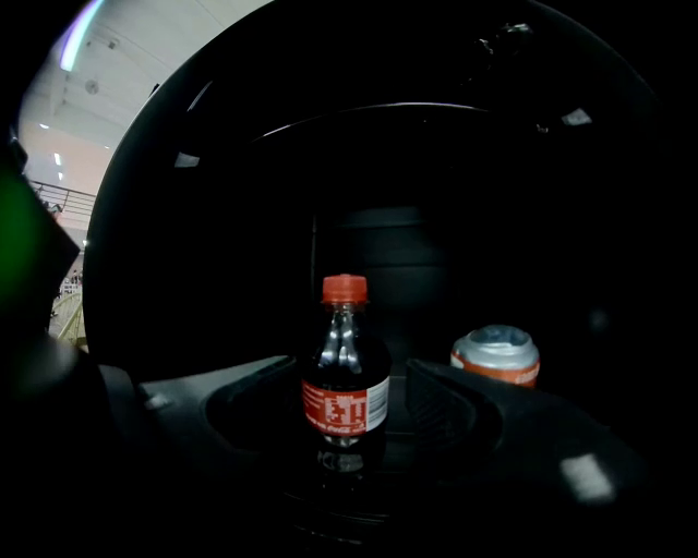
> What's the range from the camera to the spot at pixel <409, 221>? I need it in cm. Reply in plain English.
Roughly 30.2 cm from the viewpoint.
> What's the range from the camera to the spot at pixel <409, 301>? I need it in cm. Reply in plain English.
Roughly 29.3 cm from the viewpoint.
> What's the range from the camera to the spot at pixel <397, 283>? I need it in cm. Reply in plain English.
Roughly 30.1 cm from the viewpoint.
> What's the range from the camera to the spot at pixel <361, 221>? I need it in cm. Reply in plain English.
Roughly 32.3 cm from the viewpoint.
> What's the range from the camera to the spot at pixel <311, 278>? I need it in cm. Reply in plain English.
Roughly 33.5 cm from the viewpoint.
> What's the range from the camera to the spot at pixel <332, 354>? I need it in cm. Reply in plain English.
Roughly 8.9 cm from the viewpoint.
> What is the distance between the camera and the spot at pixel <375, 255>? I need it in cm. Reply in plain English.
Roughly 31.4 cm from the viewpoint.
